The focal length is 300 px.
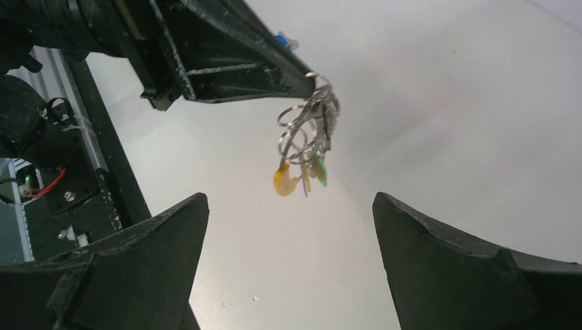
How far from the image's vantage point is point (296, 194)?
15.51 inches

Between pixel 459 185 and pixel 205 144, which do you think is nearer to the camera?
pixel 459 185

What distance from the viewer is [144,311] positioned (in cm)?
8.4

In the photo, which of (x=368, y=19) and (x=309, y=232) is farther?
(x=368, y=19)

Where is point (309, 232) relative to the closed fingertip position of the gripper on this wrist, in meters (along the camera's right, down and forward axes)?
(0.022, 0.067, 0.221)

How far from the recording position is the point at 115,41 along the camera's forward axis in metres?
0.179

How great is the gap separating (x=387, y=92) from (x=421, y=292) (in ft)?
1.306

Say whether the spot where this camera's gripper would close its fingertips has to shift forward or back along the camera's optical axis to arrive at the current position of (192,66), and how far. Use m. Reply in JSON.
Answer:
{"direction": "forward", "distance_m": 0.035}

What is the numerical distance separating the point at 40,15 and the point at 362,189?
1.132ft

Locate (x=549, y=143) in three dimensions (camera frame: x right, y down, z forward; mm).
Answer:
(339, -29, 386)

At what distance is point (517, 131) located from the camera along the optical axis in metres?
0.399

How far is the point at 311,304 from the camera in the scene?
1.101 ft

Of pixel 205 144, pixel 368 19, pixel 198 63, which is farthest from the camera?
pixel 368 19

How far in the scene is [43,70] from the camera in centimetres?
53.5

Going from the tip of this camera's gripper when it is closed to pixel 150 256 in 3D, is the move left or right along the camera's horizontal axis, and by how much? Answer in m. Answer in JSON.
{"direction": "left", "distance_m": 0.041}

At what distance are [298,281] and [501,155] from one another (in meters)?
0.311

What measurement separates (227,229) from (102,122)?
0.300 meters

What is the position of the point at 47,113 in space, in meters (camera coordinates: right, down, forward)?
(-0.406, -0.085, 0.480)

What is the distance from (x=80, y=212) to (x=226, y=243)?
22.0 cm

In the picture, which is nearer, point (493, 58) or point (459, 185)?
point (459, 185)

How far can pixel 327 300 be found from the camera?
13.20 inches

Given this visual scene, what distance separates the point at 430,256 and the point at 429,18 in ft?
1.763

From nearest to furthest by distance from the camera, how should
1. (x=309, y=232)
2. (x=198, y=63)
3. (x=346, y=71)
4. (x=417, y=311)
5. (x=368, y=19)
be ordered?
(x=417, y=311) < (x=198, y=63) < (x=309, y=232) < (x=346, y=71) < (x=368, y=19)

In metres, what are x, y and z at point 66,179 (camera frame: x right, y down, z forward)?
(-0.333, 0.020, 0.429)

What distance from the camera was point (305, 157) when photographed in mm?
213

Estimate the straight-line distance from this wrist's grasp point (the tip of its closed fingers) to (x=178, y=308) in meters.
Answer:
0.068

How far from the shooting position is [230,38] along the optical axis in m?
0.172
